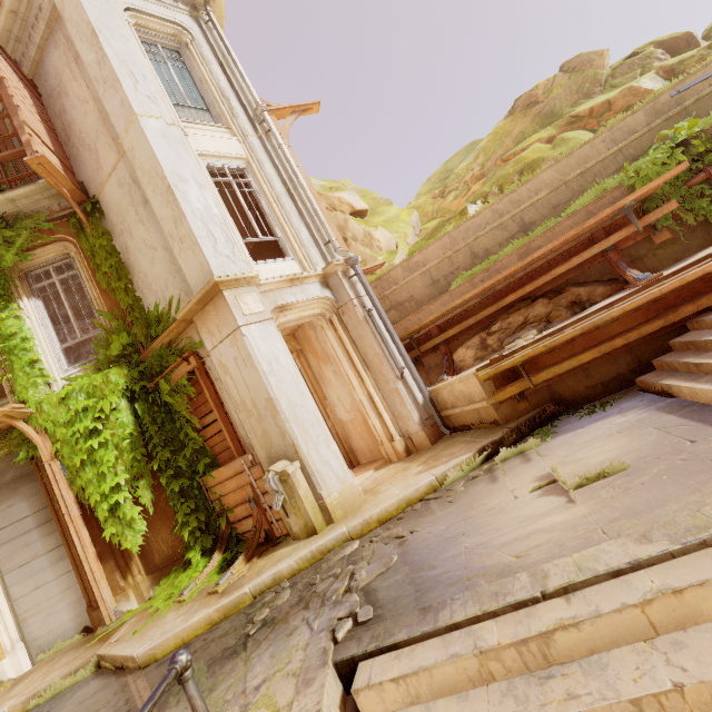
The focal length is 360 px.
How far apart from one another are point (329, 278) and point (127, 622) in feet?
24.5

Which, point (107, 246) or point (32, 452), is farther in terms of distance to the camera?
point (107, 246)

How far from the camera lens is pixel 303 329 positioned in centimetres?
955

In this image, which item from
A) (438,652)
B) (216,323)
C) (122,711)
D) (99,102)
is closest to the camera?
(438,652)

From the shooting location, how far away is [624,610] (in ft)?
6.78

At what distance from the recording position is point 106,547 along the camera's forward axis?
7.04m

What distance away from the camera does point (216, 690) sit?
319 centimetres

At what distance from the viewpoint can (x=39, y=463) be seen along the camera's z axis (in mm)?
7156

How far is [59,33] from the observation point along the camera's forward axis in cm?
803

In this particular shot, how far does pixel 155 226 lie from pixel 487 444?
7.57 metres

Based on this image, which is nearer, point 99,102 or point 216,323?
point 216,323

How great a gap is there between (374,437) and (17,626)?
7889 mm

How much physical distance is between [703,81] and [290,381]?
11075 millimetres

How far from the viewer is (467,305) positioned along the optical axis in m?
8.90

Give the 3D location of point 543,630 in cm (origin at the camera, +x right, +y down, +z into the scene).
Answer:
(115, 168, 219)

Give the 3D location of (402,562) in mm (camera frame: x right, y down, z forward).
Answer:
(491, 2194, 3785)

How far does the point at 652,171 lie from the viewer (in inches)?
269

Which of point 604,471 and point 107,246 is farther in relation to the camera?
point 107,246

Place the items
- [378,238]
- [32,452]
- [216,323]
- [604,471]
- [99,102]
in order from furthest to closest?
[378,238] > [99,102] > [32,452] > [216,323] > [604,471]

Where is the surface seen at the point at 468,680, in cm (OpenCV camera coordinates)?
(73, 209, 230)

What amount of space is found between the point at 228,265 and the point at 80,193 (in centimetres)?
449

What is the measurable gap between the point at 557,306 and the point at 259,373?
20.5 ft

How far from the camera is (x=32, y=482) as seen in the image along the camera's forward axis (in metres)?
7.32
